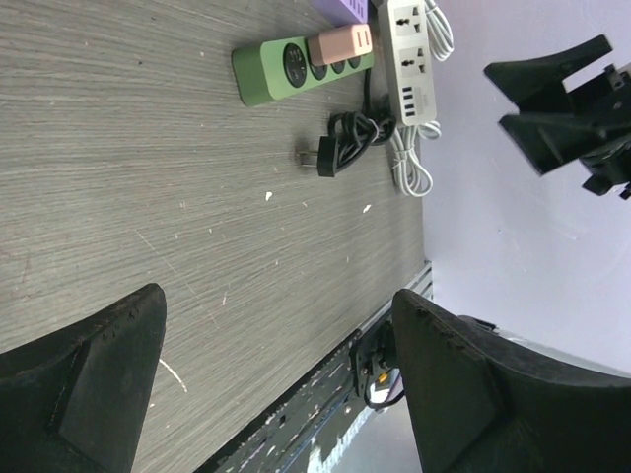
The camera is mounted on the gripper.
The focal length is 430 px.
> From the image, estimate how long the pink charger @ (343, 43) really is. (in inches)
2.2
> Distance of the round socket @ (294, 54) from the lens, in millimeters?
362
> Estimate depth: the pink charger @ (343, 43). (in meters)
0.360
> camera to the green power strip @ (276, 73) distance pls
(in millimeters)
343
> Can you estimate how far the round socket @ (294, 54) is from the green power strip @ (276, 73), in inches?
1.3
